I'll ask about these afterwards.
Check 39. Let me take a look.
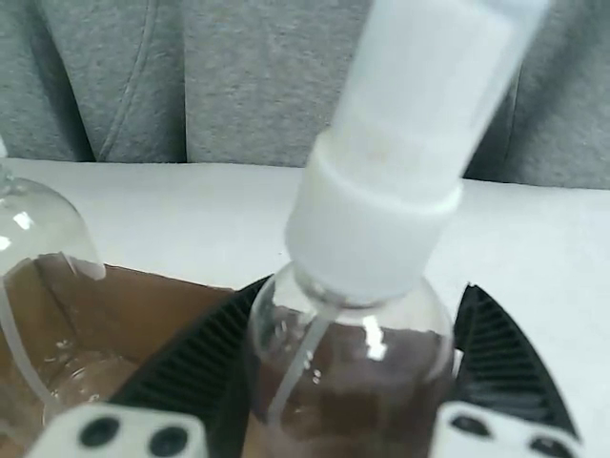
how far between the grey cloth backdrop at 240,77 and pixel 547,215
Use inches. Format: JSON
{"result_in": 9.4}
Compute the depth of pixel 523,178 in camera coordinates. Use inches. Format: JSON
{"result_in": 13.7}
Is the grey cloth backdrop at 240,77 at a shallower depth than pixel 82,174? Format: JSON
{"result": true}
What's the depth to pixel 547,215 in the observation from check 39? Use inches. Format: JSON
{"result_in": 11.9}
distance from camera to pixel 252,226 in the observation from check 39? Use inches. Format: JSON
{"result_in": 12.0}
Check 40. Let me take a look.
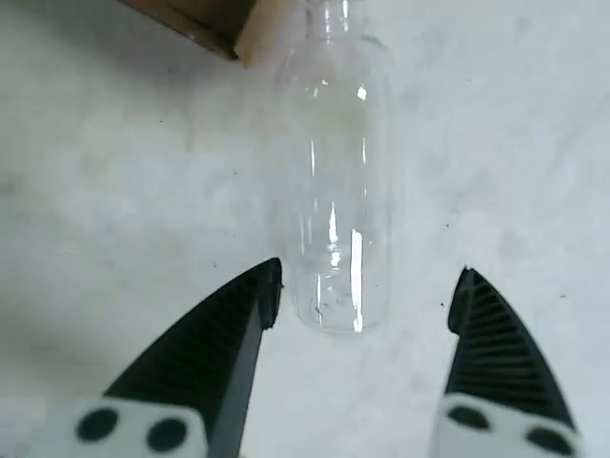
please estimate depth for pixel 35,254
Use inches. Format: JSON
{"result_in": 7.2}
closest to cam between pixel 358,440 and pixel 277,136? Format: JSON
{"result": "pixel 277,136"}
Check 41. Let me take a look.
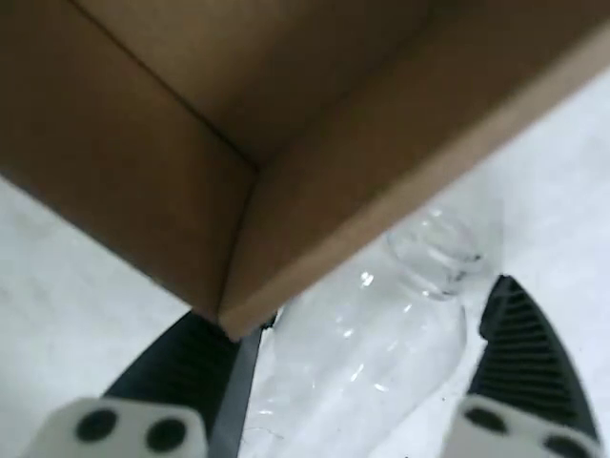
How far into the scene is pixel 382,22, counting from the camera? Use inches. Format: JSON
{"result_in": 3.7}
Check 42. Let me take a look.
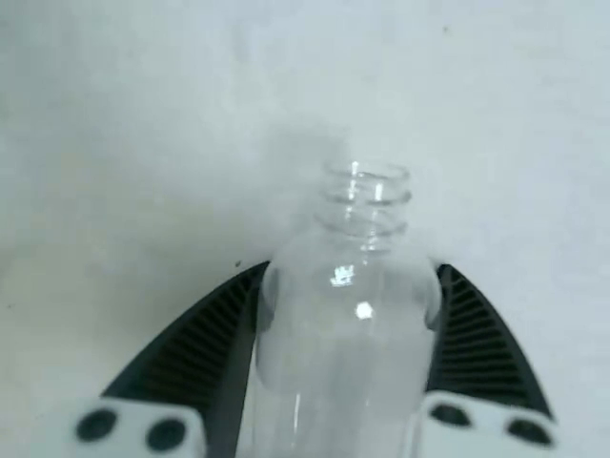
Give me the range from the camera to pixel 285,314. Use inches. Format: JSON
{"result_in": 4.8}
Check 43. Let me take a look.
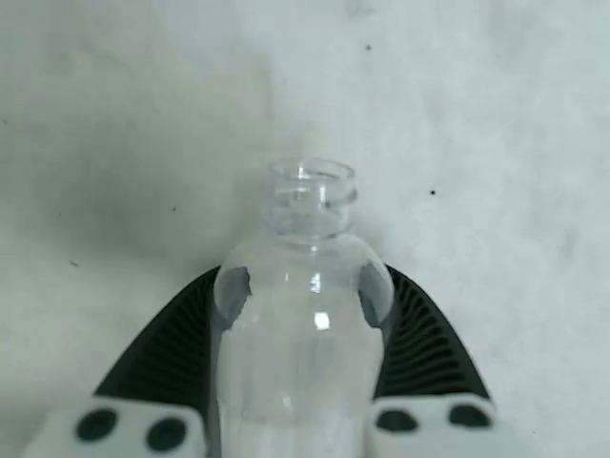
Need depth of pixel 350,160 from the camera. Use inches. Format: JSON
{"result_in": 4.4}
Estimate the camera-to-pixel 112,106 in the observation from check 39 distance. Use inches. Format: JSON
{"result_in": 13.7}
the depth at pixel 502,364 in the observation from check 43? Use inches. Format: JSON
{"result_in": 5.6}
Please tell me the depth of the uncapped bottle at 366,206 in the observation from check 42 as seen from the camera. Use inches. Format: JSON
{"result_in": 4.4}
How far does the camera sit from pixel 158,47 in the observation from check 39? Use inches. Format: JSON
{"result_in": 12.4}
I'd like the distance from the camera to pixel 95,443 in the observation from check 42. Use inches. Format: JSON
{"result_in": 2.8}
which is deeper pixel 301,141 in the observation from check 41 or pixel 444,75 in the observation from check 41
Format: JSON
{"result": "pixel 301,141 in the observation from check 41"}
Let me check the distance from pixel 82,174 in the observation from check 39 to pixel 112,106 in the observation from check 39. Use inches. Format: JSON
{"result_in": 2.4}
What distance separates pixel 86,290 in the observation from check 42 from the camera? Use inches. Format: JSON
{"result_in": 4.7}
